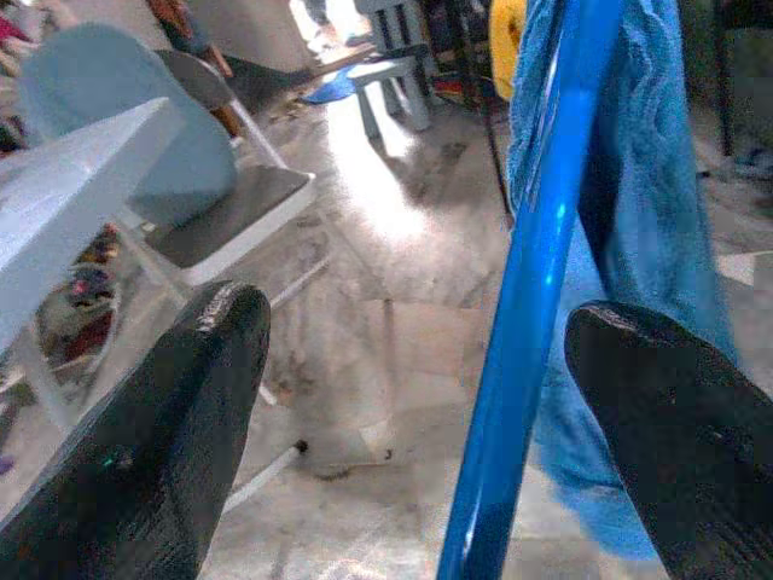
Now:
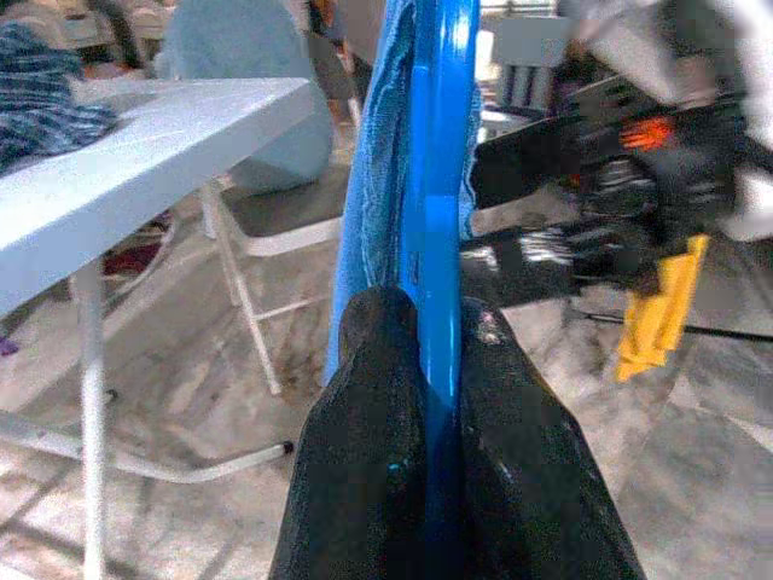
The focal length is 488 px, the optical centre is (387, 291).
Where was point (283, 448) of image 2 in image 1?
[296, 450]
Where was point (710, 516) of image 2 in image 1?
hidden
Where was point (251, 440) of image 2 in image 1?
[265, 454]
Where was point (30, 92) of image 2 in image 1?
out of view
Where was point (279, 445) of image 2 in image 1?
[291, 448]
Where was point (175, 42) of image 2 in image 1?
[34, 108]
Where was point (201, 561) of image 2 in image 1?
[260, 577]
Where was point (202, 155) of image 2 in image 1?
[85, 205]
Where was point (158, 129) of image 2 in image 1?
[34, 197]
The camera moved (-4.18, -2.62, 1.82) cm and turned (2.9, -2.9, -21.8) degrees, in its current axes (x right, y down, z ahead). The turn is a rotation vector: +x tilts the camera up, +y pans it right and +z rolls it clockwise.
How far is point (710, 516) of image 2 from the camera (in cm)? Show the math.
In image 1: hidden, so can't triangulate
Depth ≈ 88.3 cm
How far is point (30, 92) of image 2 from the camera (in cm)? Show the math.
In image 1: out of view, so can't triangulate
Depth ≈ 49.3 cm
